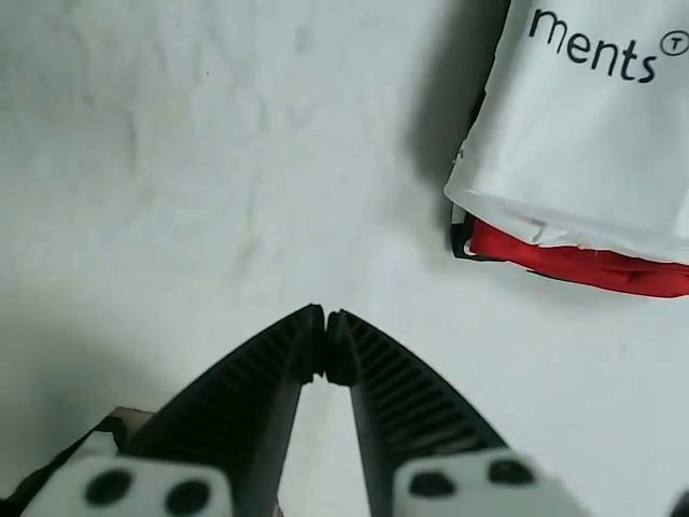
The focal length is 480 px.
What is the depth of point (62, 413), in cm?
23.4
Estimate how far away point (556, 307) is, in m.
0.284
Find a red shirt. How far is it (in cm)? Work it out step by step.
Location: (571, 253)
Edge pixels: (574, 282), (581, 249)
Size in the image = √((581 - 574)² + (282 - 249)²) = 34 px
Real size ≈ 1.8 cm
Distance from the camera = focal length × real size / size in the image = 480 × 1.8 / 34 = 25.4 cm
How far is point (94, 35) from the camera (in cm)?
22.0
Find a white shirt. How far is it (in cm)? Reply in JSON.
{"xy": [592, 120], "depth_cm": 21.8}
